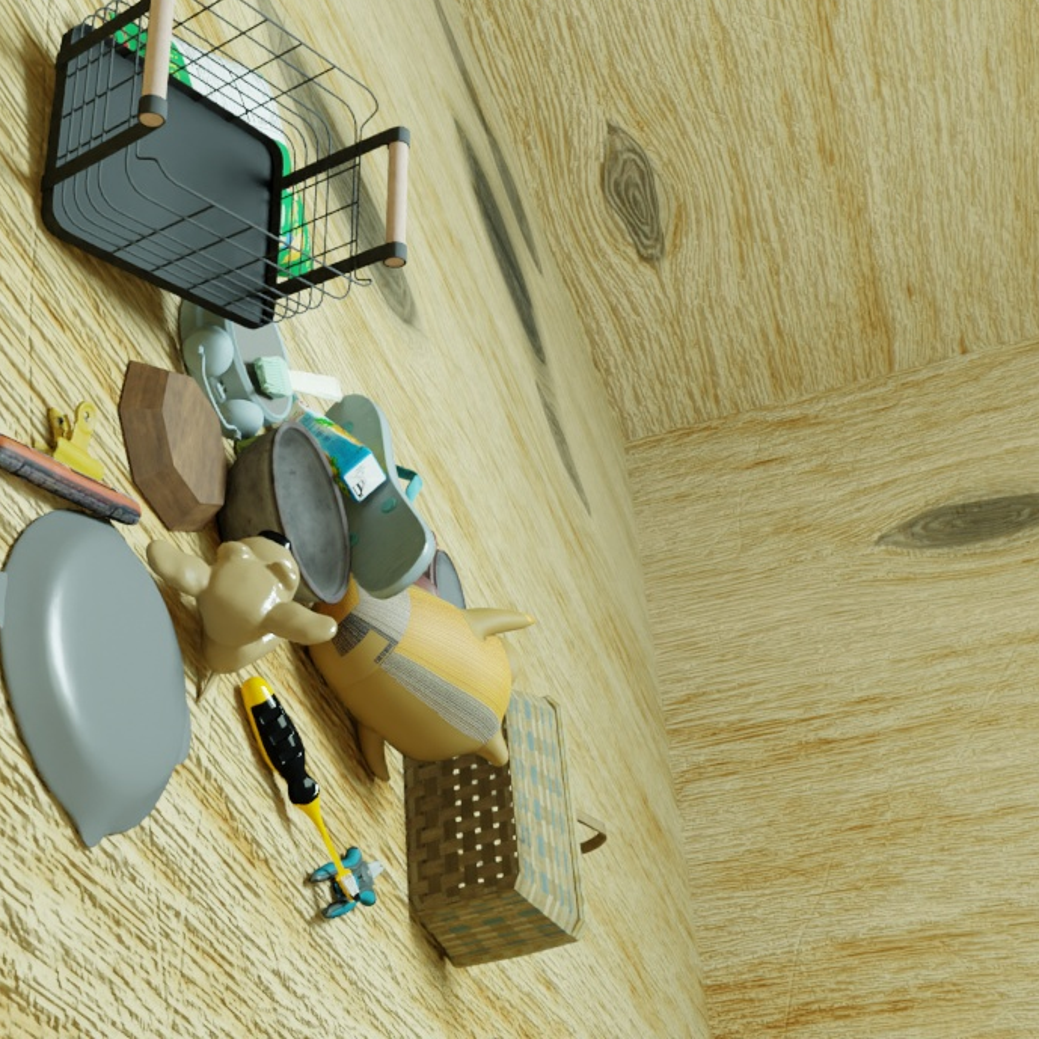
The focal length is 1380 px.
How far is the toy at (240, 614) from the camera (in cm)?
93.8
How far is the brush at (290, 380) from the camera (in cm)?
116.8
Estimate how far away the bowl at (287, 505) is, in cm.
107.3
